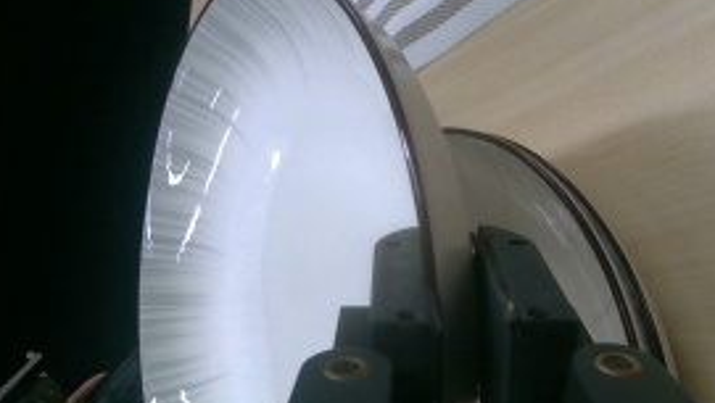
I want to know how far the spot at pixel (14, 356) is from the camera. Answer in feet. Format: JSON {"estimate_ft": 4.3}
Would you say the spot at pixel (399, 27) or the spot at pixel (101, 293) is farther from the camera? Format: JSON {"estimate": "spot at pixel (101, 293)"}
What's the z-distance of the spot at pixel (85, 85) from the camera (feet)? Format: JSON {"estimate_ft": 4.7}
